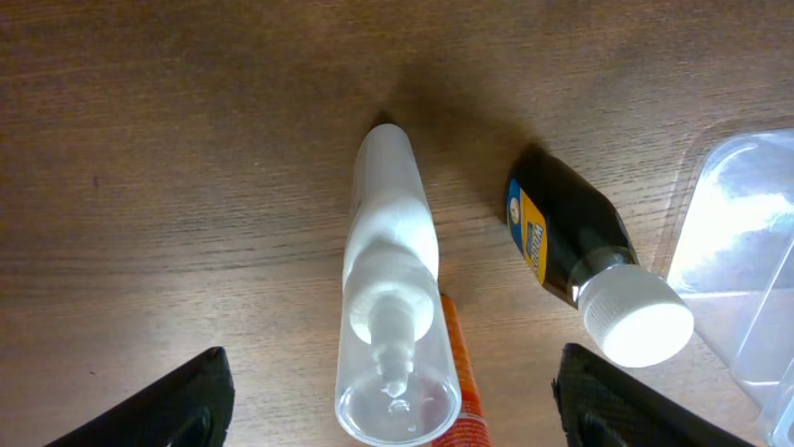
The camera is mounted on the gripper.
The dark bottle @ (568,234): how wide?
Answer:
About 3.8 cm
From where the camera stands, is the container @ (732,266) or the white labelled bottle @ (398,389) closer?
Answer:
The white labelled bottle
depth from camera for the dark bottle @ (568,234)
Answer:
About 15.9 cm
